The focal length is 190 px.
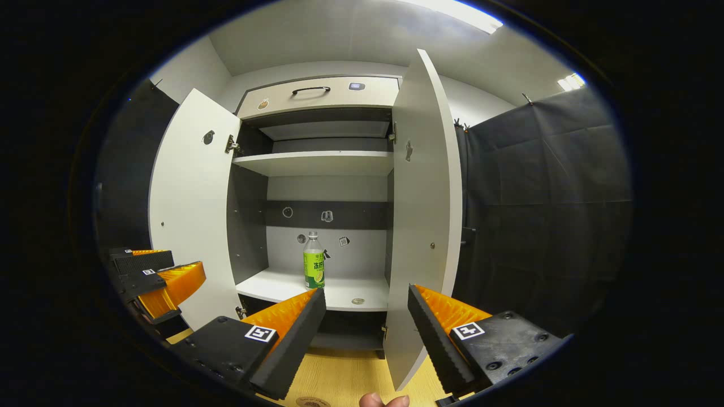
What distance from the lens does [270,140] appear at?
65.9 centimetres

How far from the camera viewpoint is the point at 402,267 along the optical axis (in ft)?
1.072

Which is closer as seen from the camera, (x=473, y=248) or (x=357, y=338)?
(x=357, y=338)

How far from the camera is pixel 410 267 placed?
0.904ft

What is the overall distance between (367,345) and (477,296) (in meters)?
0.785

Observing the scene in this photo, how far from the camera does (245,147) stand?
0.475m

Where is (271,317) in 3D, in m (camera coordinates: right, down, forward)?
(-0.059, 0.080, 0.085)

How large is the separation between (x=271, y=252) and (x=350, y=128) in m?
0.656

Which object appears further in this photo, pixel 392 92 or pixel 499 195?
pixel 499 195

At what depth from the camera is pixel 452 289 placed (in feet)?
0.520

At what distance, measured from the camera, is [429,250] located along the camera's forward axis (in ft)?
0.686

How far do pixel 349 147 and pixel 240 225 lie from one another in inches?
20.89

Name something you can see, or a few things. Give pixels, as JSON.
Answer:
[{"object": "coaster", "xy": [313, 402]}]

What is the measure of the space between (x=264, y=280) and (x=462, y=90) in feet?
8.386

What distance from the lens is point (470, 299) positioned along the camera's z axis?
868 millimetres

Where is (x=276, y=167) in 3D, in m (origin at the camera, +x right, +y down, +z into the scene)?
(-0.291, -0.153, 0.546)

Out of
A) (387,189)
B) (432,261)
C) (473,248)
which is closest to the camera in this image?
(432,261)

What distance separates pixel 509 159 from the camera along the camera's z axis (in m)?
0.778
